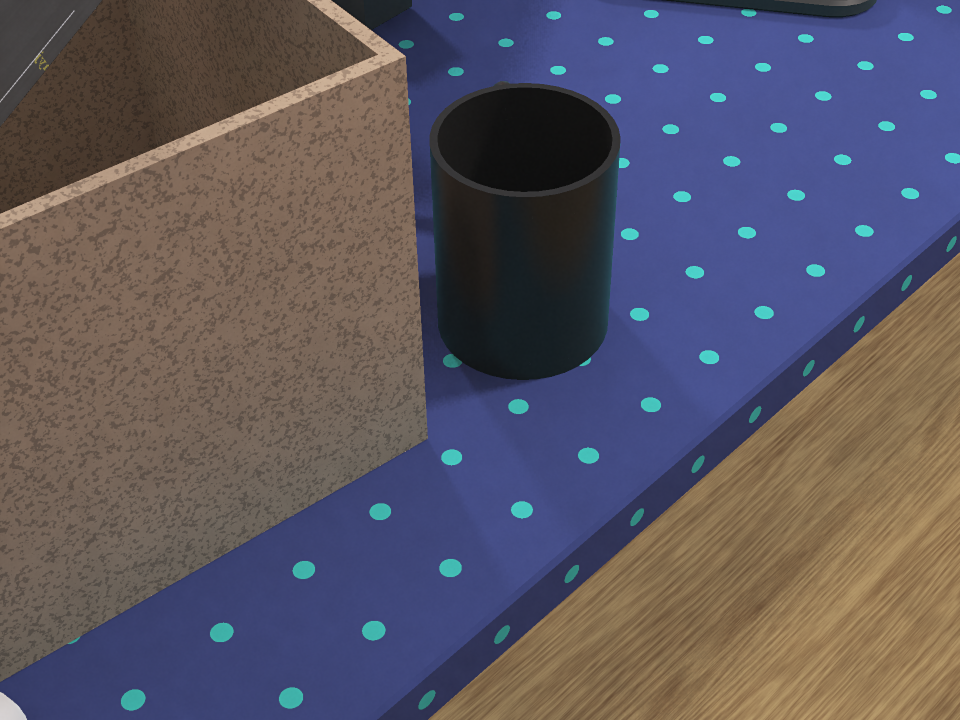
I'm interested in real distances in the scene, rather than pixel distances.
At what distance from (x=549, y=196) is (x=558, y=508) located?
4.45 inches

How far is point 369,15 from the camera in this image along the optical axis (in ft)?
2.439

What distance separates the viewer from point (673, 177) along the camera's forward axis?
66.0cm

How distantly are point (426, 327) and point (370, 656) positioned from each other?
16.0cm

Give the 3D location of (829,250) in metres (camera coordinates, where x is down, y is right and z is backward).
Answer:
(-0.047, 0.152, -0.622)

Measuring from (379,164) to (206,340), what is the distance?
7.6 centimetres

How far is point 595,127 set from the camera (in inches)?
21.52

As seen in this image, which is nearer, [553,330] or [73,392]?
[73,392]

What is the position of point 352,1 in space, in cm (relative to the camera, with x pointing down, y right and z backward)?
(-18.5, -6.6, -74.1)

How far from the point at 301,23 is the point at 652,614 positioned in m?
1.016

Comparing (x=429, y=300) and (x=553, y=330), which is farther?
(x=429, y=300)

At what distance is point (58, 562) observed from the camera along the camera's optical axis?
1.503 ft

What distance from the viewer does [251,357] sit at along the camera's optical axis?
460 mm

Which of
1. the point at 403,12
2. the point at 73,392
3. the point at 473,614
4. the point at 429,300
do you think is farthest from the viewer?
the point at 403,12

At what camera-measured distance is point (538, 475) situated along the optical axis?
53.4 centimetres

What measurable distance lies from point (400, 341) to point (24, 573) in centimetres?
14.6

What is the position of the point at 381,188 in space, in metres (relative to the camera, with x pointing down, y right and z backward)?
(-0.054, -0.031, -0.453)

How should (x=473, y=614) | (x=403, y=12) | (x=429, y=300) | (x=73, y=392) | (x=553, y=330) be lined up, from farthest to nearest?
1. (x=403, y=12)
2. (x=429, y=300)
3. (x=553, y=330)
4. (x=473, y=614)
5. (x=73, y=392)

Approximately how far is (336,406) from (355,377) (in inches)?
0.49

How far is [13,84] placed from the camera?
43.4 cm

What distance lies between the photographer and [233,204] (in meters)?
0.418

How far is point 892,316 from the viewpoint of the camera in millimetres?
1678

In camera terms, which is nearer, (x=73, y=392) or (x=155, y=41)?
(x=73, y=392)
